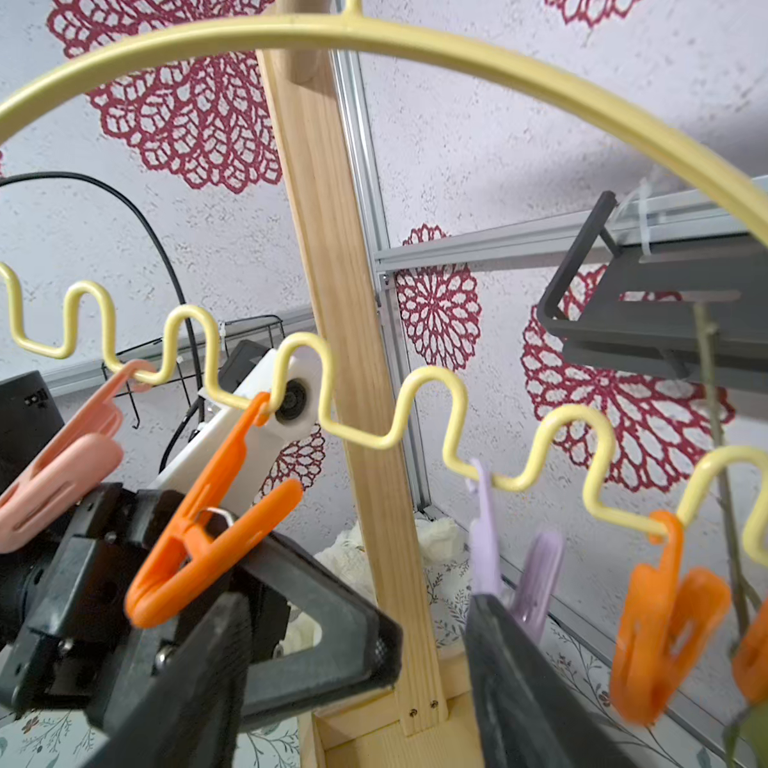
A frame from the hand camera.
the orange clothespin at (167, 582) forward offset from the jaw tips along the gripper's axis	1.9 cm.
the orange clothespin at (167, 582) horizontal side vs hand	Left.
